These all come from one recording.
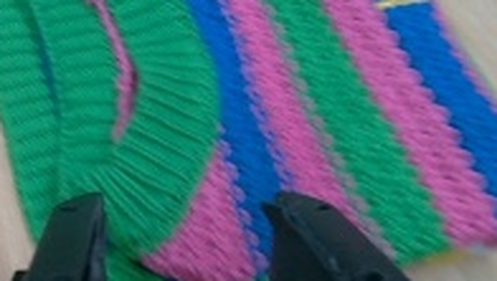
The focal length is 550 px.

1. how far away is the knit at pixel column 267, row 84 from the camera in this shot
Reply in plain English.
About 174 millimetres.
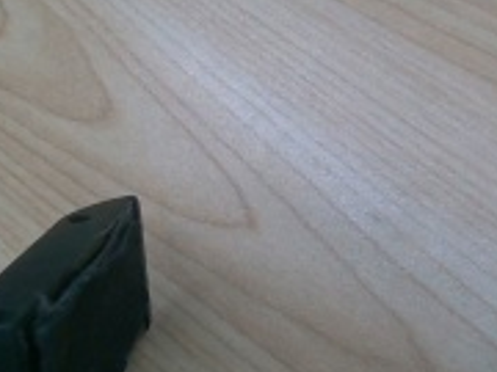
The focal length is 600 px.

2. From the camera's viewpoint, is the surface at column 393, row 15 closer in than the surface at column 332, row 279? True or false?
false
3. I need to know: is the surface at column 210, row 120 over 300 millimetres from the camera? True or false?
false
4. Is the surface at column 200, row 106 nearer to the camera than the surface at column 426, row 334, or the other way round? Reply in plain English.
the surface at column 426, row 334
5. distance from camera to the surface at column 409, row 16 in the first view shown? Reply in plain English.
It's roughly 202 millimetres from the lens.
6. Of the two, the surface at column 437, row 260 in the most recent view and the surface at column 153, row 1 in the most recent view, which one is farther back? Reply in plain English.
It's the surface at column 153, row 1 in the most recent view.
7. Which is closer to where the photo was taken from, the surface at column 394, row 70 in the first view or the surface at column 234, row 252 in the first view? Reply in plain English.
The surface at column 234, row 252 in the first view is nearer the lens.
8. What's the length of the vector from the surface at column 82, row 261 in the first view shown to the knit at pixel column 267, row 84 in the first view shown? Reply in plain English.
109 millimetres or so.
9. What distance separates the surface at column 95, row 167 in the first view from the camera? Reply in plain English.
About 145 millimetres.
